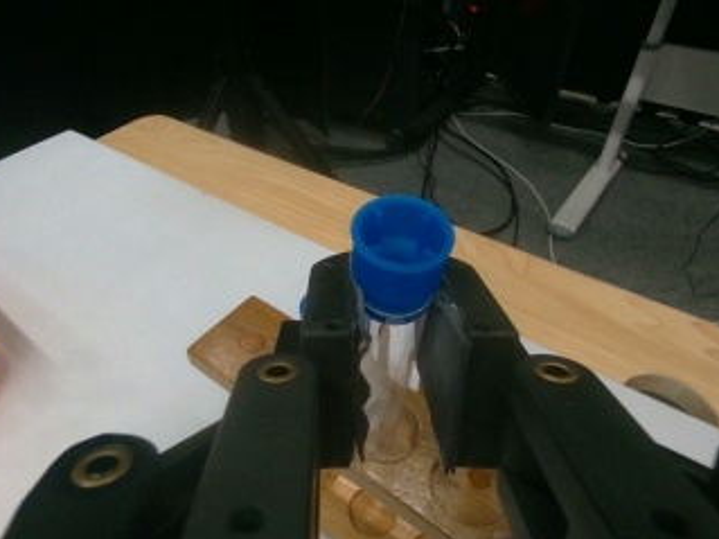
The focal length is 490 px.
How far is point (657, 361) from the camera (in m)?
0.294
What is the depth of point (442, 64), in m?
1.653
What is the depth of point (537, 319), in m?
0.322
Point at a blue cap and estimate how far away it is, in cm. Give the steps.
Position in the image: (402, 231)
Opposite edges: (352, 258), (447, 258)
Size in the image = 447 - 352 = 95 px
True size ~ 1.3 cm
Distance = focal length * true size / size in the image = 490 * 1.3 / 95 = 6.7 cm
